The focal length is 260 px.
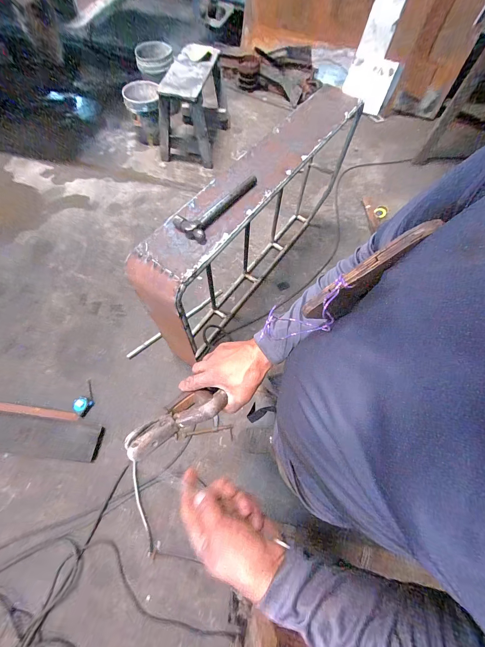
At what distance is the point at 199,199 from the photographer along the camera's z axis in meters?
0.849

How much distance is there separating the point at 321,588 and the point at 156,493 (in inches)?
44.46

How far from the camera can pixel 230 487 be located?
13.26 inches

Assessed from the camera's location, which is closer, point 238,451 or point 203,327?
point 238,451

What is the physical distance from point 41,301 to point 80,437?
843mm

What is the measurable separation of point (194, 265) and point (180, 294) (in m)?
0.094

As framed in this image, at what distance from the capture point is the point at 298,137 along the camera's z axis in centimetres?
104.8

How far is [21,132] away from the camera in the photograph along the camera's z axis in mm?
1869

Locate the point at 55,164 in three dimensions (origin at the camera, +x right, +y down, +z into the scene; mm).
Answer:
(-1435, -1225, 2002)

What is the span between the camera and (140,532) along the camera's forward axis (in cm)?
111.5

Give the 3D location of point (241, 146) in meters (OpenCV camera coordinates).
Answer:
(-0.013, -1.554, 2.285)

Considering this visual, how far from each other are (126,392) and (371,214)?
6.797 ft

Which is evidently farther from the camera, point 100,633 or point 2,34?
point 2,34

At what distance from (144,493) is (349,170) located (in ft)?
8.490

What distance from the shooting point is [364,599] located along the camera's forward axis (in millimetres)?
269

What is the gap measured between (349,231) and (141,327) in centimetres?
158.3

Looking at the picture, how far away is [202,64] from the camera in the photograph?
193.5 centimetres

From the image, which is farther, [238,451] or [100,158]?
[100,158]

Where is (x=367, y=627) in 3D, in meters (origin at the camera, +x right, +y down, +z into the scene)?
(0.122, 0.298, 0.255)

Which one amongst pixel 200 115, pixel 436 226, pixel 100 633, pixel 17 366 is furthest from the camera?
pixel 200 115

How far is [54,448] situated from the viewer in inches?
48.16

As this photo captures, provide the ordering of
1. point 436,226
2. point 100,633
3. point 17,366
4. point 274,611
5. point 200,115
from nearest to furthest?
point 436,226 < point 274,611 < point 100,633 < point 17,366 < point 200,115

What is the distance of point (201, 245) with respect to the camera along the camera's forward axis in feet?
2.542
